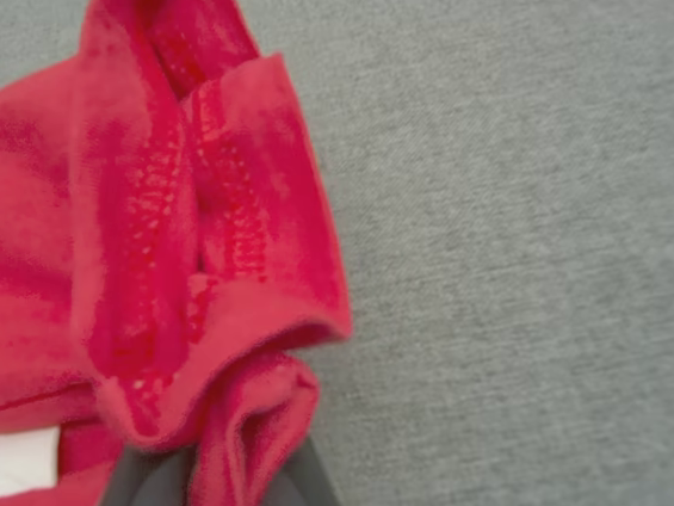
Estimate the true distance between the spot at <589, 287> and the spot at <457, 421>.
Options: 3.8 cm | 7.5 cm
3.8 cm
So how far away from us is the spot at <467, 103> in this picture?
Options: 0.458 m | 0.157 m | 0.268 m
0.157 m
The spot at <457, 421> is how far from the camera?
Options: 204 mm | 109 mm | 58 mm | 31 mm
109 mm
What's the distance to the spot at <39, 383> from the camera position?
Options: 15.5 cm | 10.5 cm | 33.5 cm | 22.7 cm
10.5 cm
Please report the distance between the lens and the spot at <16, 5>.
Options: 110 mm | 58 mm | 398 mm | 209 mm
209 mm
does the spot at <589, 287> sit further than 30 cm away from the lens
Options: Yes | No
No
